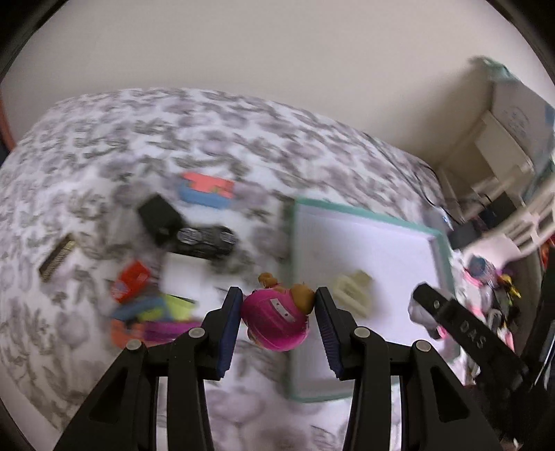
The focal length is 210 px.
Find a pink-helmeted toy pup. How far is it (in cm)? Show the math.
Location: (274, 314)
Opposite edges: (243, 302), (308, 324)
Size in the image = sqrt((308 - 243)^2 + (324 - 302)^2) = 69 px
Actual size ≈ 3.7 cm
Depth = focal length * actual size / size in the image = 210 * 3.7 / 69 = 11.3 cm
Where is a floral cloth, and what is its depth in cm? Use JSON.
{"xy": [168, 135], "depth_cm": 30.2}
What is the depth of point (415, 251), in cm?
31.1
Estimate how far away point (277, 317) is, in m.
0.10
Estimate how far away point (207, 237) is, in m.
0.21
